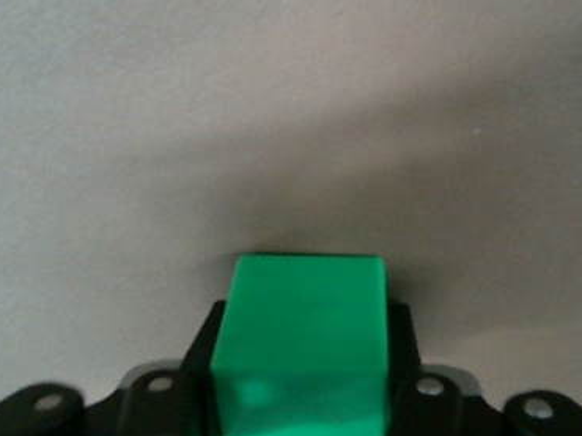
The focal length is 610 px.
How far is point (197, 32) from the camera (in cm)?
12.1
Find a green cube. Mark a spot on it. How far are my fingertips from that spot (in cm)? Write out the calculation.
Where the fingertips would meet: at (309, 363), depth ≈ 16.4 cm
Green cube: at (302, 354), depth ≈ 12.3 cm
Forward = object depth − fingertip depth = 12.3 − 16.4 = -4.1 cm
Right of the fingertips ≈ 0.1 cm
Down from the fingertips ≈ -1.7 cm
Total distance = √(forward² + right² + down²) = √((-4.1)² + 0.1² + (-1.7)²) = 4.4 cm
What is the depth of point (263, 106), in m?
0.128
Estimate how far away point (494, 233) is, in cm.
14.0
